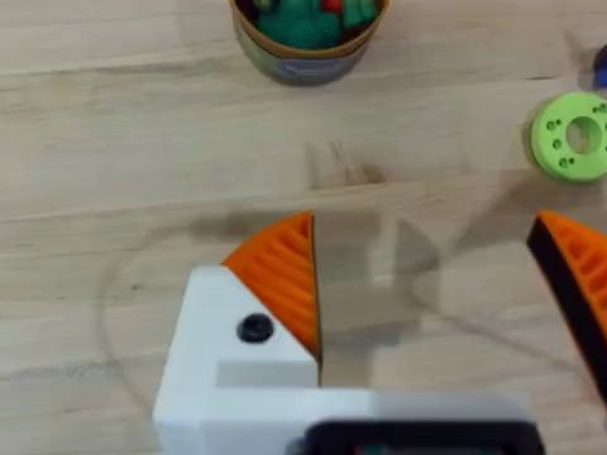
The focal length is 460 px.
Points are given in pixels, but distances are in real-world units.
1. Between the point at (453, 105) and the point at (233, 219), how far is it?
25.0 cm
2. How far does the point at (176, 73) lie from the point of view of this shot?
44.1 cm
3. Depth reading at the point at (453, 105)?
46.4 cm
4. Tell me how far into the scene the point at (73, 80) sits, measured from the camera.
43.4 cm
